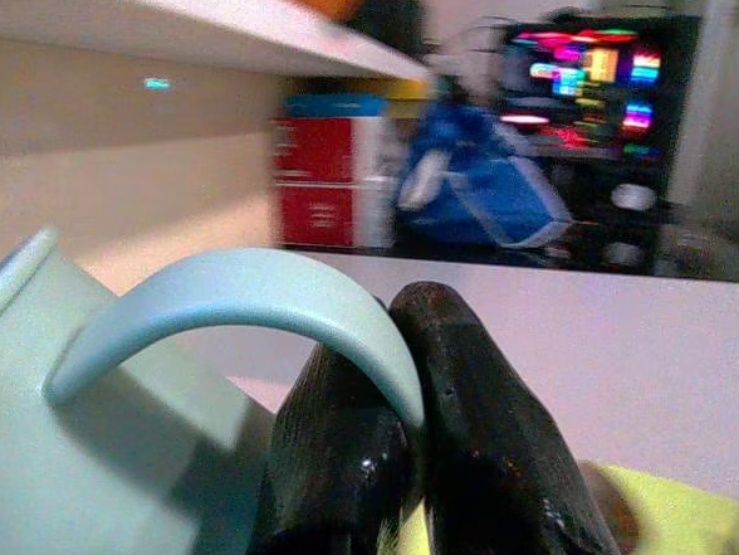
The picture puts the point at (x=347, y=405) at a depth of 6 cm.
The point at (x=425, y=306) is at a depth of 8 cm.
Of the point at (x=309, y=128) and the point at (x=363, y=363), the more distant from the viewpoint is the point at (x=309, y=128).
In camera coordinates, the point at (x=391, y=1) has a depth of 87 cm.
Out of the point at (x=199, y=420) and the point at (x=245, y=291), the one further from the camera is the point at (x=199, y=420).
